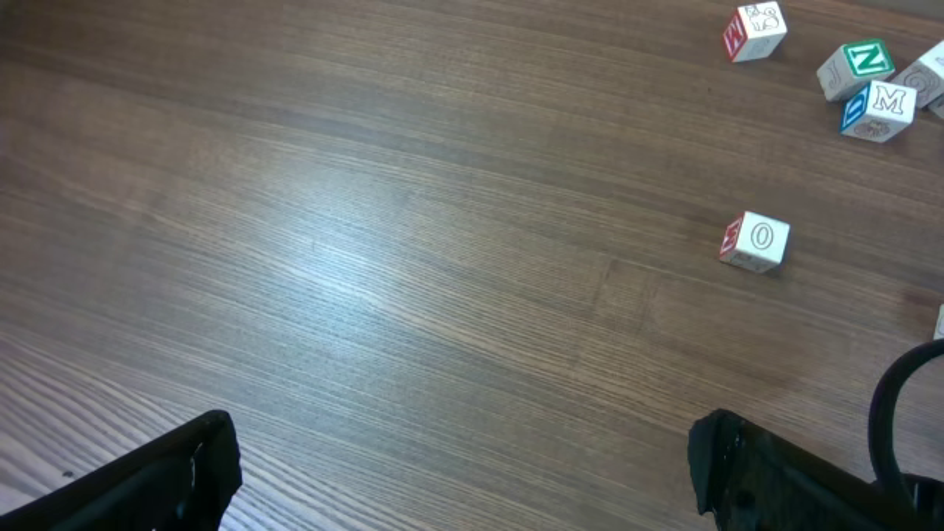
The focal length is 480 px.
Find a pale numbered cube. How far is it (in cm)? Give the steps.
Location: (879, 108)
Opposite edges: (872, 141), (884, 83)
Span in pixels = sqrt((884 - 872)**2 + (141 - 83)**2) = 59 px
Real span ~ 4.1 cm
Depth = focal length * real span / span in pixels = 480 * 4.1 / 59 = 33.4 cm
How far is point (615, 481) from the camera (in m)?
0.316
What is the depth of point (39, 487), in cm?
34.8
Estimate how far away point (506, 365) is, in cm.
34.3
